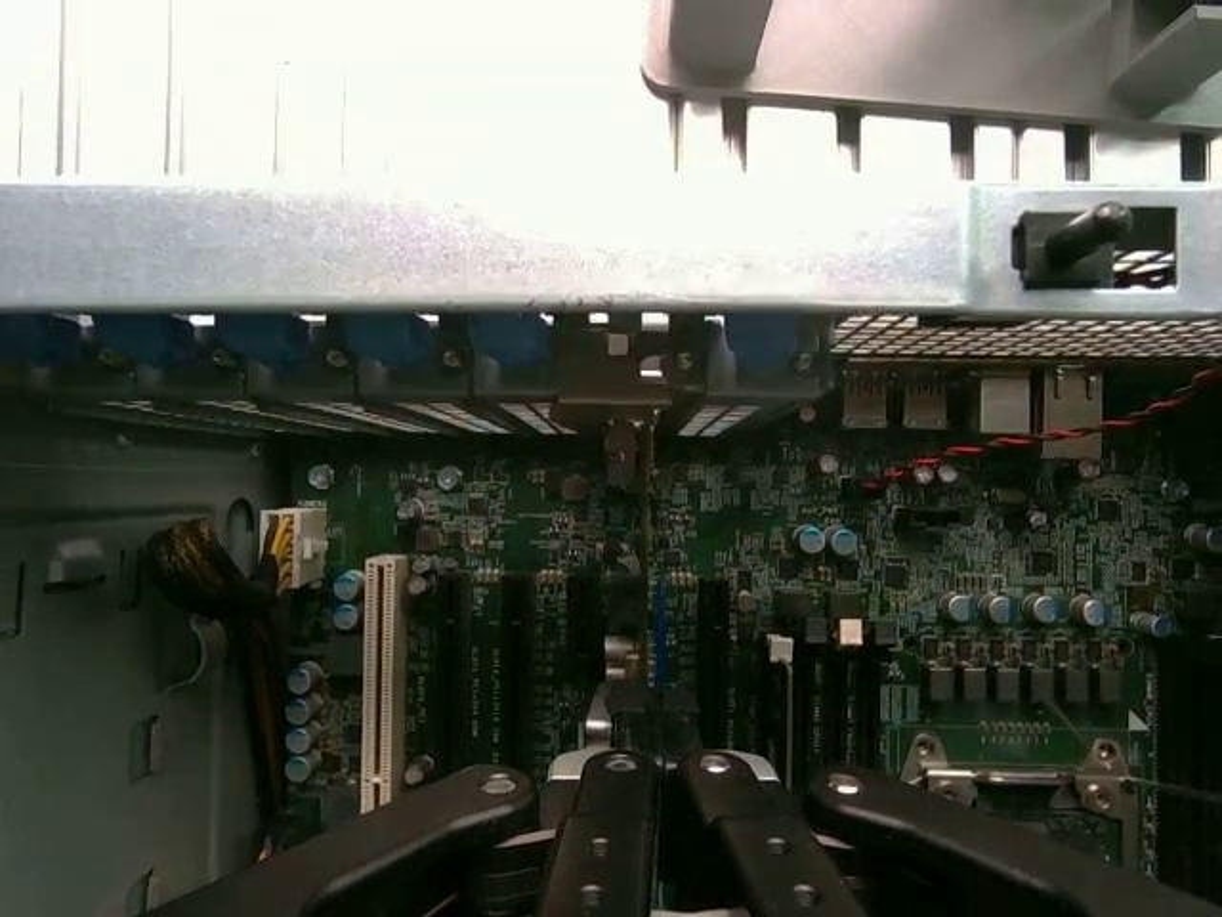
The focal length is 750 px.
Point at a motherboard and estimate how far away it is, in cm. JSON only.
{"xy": [951, 625], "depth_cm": 23.5}
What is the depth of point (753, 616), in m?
0.236
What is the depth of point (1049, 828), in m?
0.230
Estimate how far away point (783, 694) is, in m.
0.214
